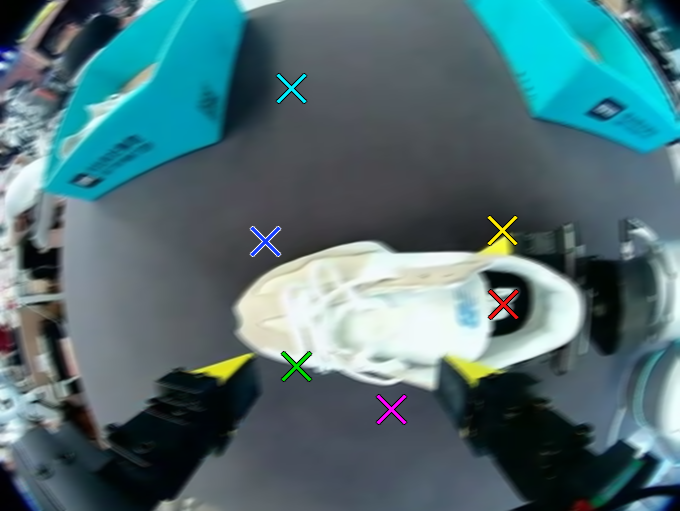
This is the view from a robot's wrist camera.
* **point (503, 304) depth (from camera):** 191 mm
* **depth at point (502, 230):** 231 mm
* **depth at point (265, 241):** 263 mm
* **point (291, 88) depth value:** 268 mm
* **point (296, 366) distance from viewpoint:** 254 mm
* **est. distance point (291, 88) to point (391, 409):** 397 mm
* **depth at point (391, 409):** 238 mm
